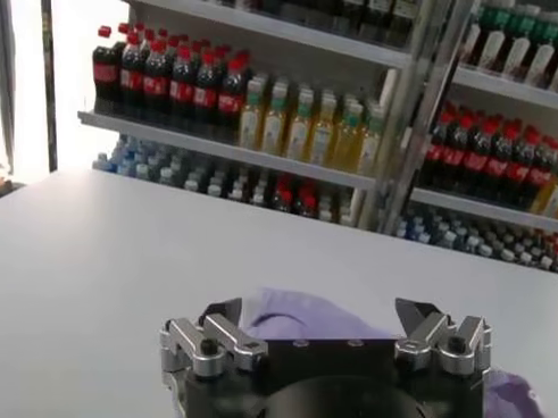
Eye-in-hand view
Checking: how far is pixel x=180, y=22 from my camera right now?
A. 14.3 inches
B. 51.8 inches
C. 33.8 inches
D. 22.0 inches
B.
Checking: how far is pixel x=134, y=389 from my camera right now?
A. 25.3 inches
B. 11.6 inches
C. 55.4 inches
B.
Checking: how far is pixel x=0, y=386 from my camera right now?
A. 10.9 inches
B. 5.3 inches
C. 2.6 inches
A.
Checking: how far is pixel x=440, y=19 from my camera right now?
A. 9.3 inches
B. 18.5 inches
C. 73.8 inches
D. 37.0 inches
D.
